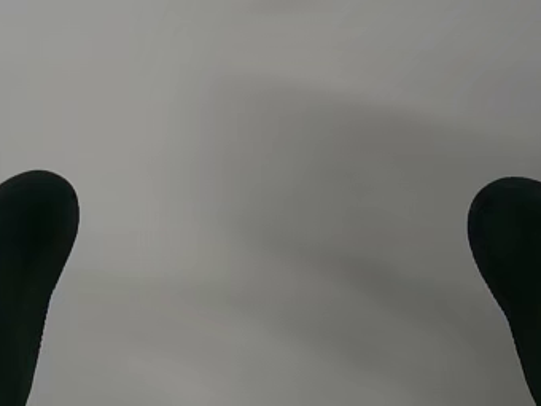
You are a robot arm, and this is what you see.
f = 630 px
**At what distance from the camera does the spot at pixel (53, 255) appear? (in centimetres) A rough figure will do.**
Approximately 9 centimeters

**At what distance from the camera does the spot at pixel (484, 260) appear? (in centimetres) A rough figure will do.**
Approximately 10 centimeters

**At what distance from the camera does the spot at pixel (489, 269) appear? (in centimetres) A rough figure will do.**
Approximately 10 centimeters

**At what distance from the camera does the spot at pixel (69, 198) appear? (in centimetres) A rough figure will do.**
Approximately 10 centimeters

**At what distance from the camera does the spot at pixel (373, 336) appear? (in centimetres) A rough figure will do.**
Approximately 11 centimeters

**Estimate, in the real 3D scene, the distance from the spot at pixel (69, 198) to the spot at pixel (373, 336). (in centimetres) A rough figure will do.**
Approximately 6 centimeters

**What distance separates the spot at pixel (53, 255) from the spot at pixel (489, 269)? (in centimetres) A rough figure will do.**
Approximately 7 centimeters

